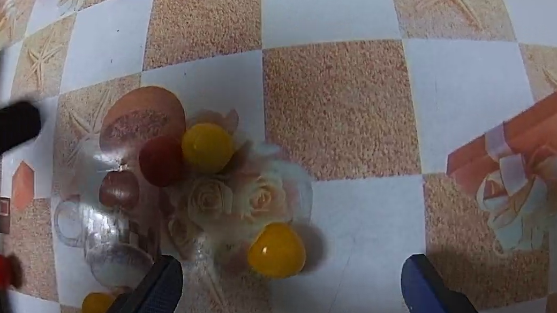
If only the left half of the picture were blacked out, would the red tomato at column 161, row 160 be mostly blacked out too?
Yes.
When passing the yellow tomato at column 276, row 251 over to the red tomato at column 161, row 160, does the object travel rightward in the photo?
No.
